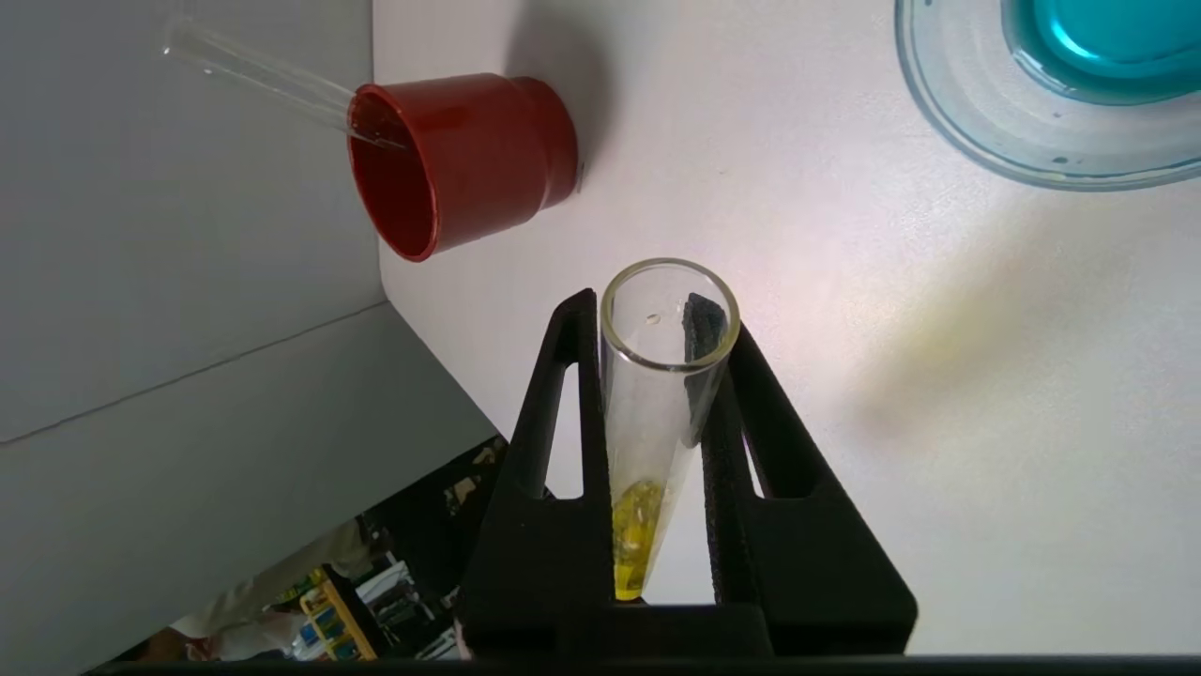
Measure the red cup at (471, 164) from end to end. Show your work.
True span ≈ 11.6 cm
Endpoints: (353, 175), (577, 156)
Apparent span = sqrt((577 - 353)^2 + (175 - 156)^2) = 225 px
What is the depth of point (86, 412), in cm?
46.5
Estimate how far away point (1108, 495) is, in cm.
19.3
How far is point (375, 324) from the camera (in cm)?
63.5
